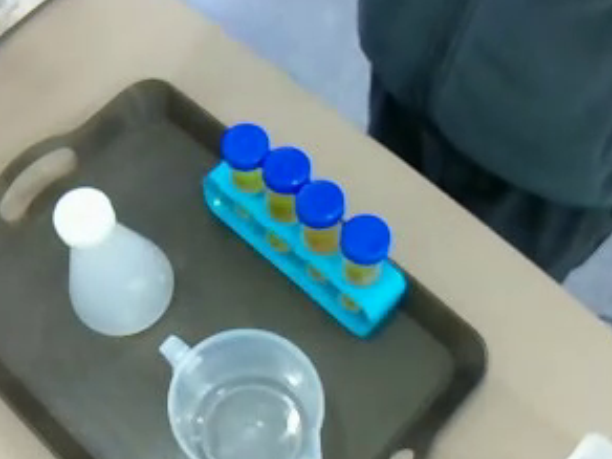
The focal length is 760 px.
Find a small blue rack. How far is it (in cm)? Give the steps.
Location: (242, 210)
Edges: (211, 169), (388, 311)
Apparent size = √((388 - 211)² + (311 - 169)²) = 227 px
True size ≈ 17.4 cm
Distance = focal length × true size / apparent size = 760 × 17.4 / 227 = 58.3 cm
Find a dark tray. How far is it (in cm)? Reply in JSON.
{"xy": [82, 388], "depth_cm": 58.5}
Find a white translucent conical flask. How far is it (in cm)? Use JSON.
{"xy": [120, 277], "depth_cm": 53.6}
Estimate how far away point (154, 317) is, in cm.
59.4
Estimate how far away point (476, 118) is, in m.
0.65
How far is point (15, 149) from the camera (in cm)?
66.5
